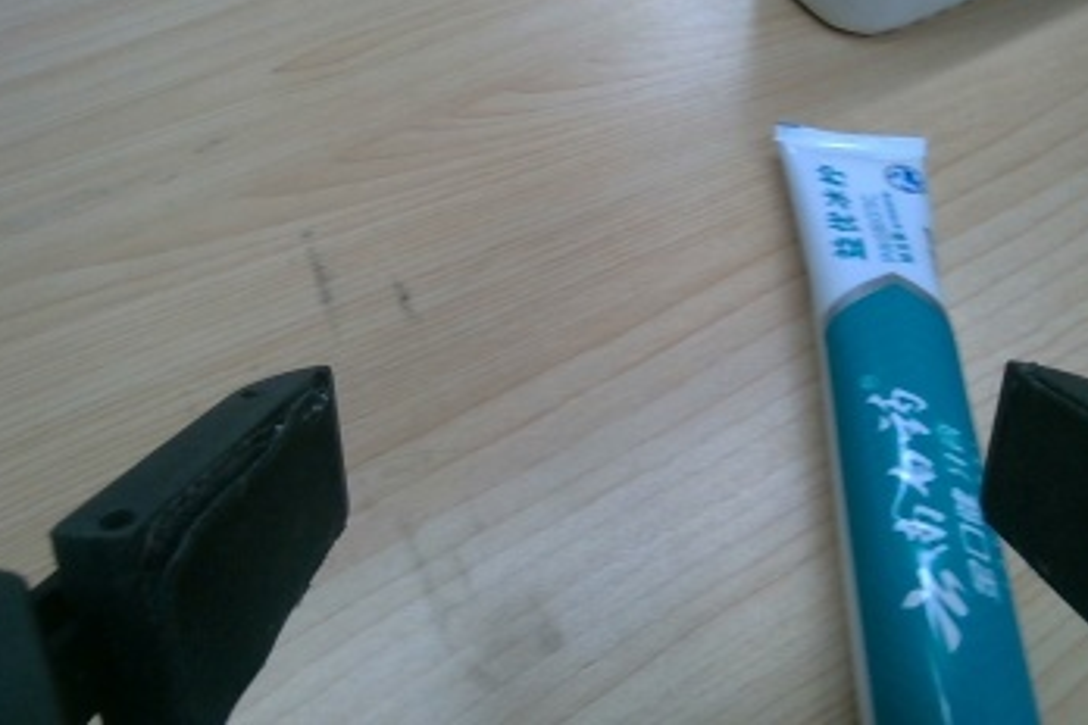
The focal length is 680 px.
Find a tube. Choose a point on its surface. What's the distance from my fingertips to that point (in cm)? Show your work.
Where the fingertips would meet: pixel (649, 395), depth ≈ 11.4 cm
Tube: pixel (939, 651), depth ≈ 12.2 cm
Forward = object depth - fingertip depth = 12.2 - 11.4 = 0.8 cm
Right of the fingertips ≈ 5.3 cm
Down from the fingertips ≈ 4.7 cm
Total distance = sqrt(forward^2 + right^2 + down^2) = sqrt(0.8^2 + 5.3^2 + 4.7^2) = 7.1 cm
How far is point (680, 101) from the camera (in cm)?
23.0
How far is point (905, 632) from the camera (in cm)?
12.5
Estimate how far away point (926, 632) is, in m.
0.12
